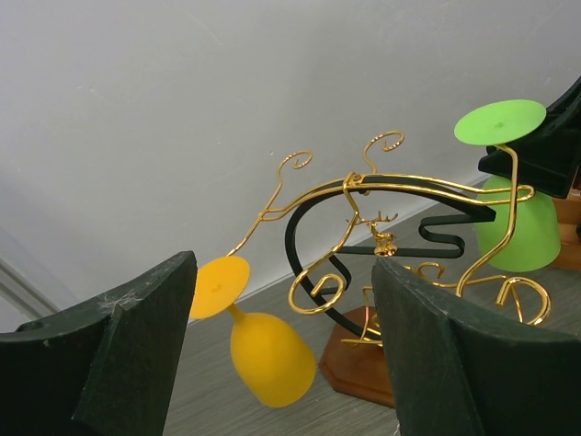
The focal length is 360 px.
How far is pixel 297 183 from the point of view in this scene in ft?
2.11

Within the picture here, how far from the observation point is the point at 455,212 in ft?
2.15

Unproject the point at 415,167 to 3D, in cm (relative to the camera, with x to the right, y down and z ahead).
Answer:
(23.4, -9.4, 67.9)

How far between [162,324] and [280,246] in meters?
0.59

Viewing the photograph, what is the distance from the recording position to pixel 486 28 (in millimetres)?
582

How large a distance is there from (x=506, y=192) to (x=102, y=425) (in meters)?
0.29

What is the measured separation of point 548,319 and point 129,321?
522 millimetres

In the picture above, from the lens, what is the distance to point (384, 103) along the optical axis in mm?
606

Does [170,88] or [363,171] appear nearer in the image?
[170,88]

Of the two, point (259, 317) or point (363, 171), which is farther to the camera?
point (363, 171)

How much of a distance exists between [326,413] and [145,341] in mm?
443

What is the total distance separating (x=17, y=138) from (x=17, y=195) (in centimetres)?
9.2

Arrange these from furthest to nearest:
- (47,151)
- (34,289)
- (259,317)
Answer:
(34,289) → (47,151) → (259,317)

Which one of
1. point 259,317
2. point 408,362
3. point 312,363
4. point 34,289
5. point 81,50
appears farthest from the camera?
point 34,289

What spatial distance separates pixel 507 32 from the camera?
592mm

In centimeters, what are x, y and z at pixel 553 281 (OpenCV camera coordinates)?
(35.5, 8.6, 48.2)

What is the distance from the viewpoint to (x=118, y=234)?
0.61 m

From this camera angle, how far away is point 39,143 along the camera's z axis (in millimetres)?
518

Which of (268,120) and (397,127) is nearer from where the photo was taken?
(268,120)

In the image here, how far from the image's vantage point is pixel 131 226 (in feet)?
2.00

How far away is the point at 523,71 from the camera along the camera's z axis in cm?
63.3

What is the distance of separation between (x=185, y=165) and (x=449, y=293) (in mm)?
536

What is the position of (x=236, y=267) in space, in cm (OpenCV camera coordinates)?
(-5.3, 4.9, 35.9)
